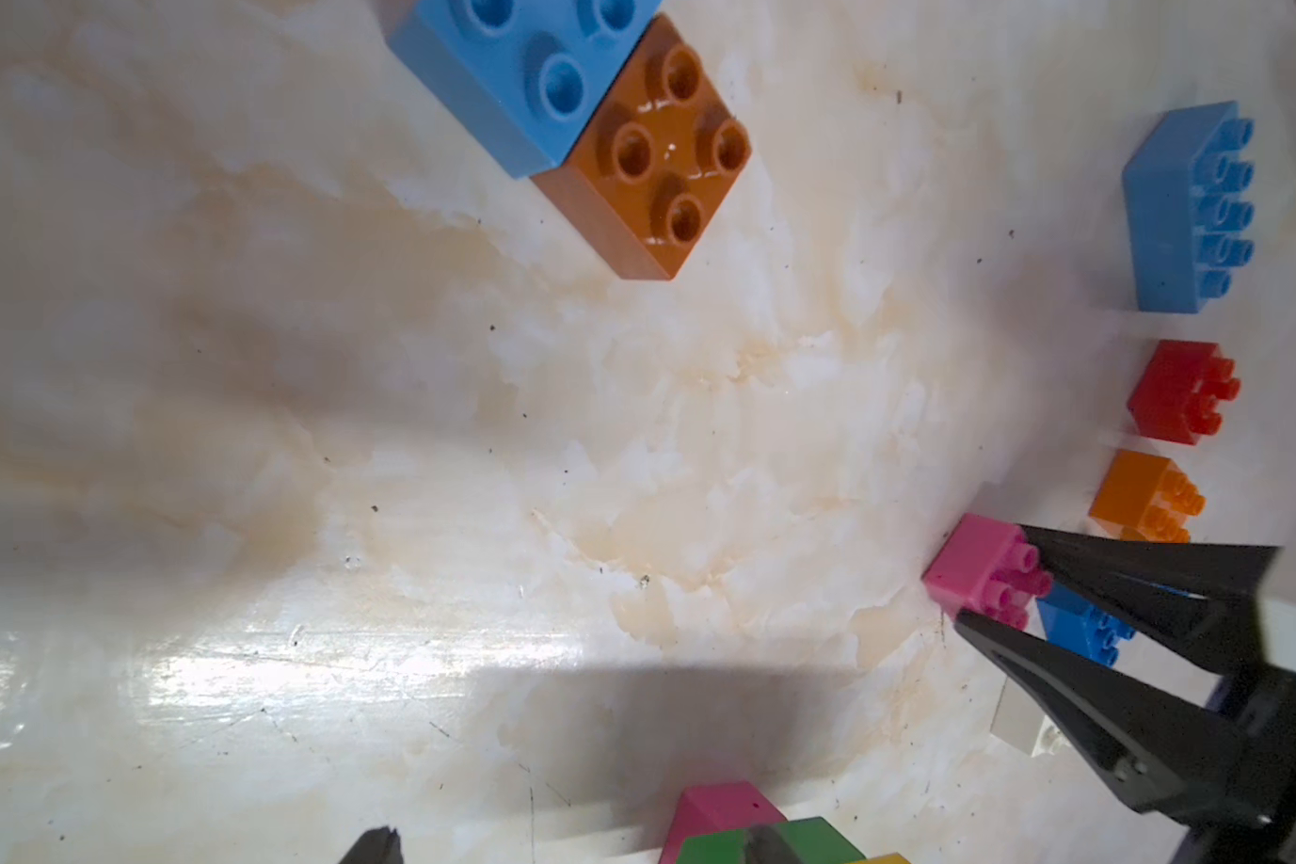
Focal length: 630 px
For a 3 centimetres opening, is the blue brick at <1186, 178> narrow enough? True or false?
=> False
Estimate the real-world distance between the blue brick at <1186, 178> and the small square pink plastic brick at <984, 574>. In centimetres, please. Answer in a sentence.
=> A straight line from the blue brick at <1186, 178> to the small square pink plastic brick at <984, 574> would be 14.4 centimetres long.
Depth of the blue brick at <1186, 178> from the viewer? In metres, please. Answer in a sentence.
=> The distance between the lens and the blue brick at <1186, 178> is 0.217 metres.
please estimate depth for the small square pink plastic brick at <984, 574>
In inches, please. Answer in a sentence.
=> The small square pink plastic brick at <984, 574> sits 8.9 inches from the camera.
